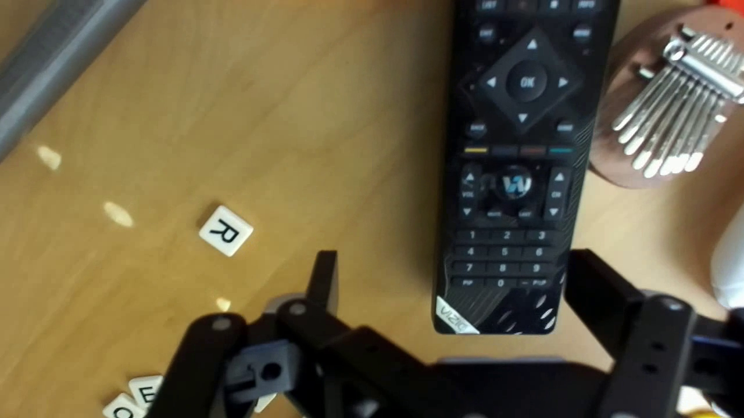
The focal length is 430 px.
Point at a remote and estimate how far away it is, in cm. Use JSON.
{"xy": [530, 44], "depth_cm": 14.2}
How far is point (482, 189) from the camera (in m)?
0.161
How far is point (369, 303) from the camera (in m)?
0.217
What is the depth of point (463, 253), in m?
0.172
